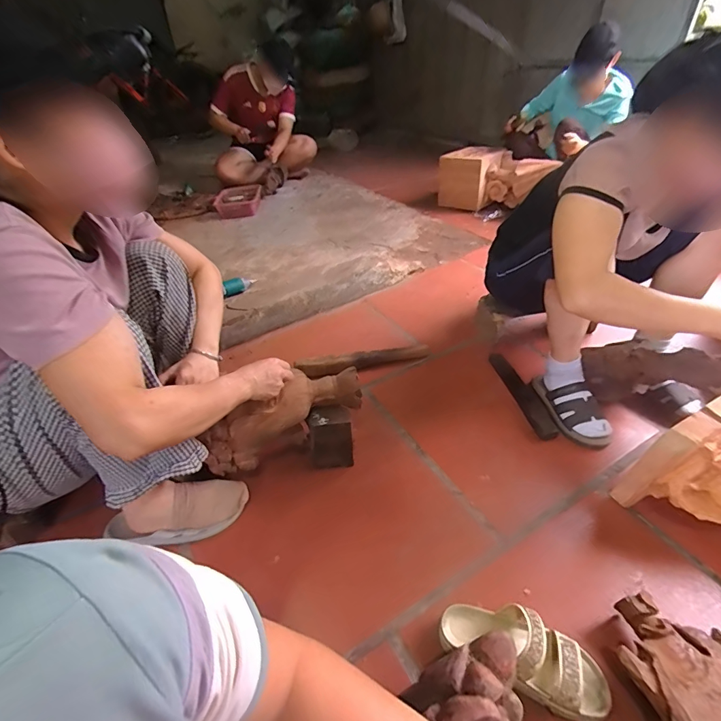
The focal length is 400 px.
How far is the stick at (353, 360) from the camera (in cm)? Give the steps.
Edge pixels: (300, 370), (429, 350)
Physical size ≈ 37.3 cm
Apparent size = √((429 - 300)² + (370 - 350)²) = 131 px
Depth = focal length × physical size / apparent size = 400 × 37.3 / 131 = 113.9 cm
